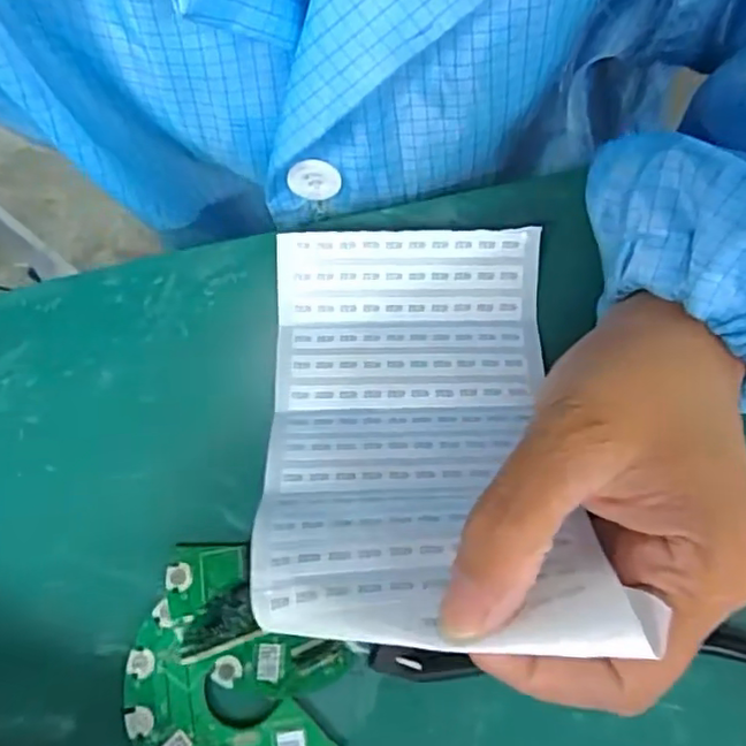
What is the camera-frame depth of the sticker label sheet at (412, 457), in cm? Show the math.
Edges: (458, 230), (458, 653)
True span parallel to the image plane ≈ 12.0 cm
Apparent span = 653 − 230 = 423 px
Focal length ≈ 680 px
Depth = focal length × true span / apparent span = 680 × 12.0 / 423 = 19.3 cm
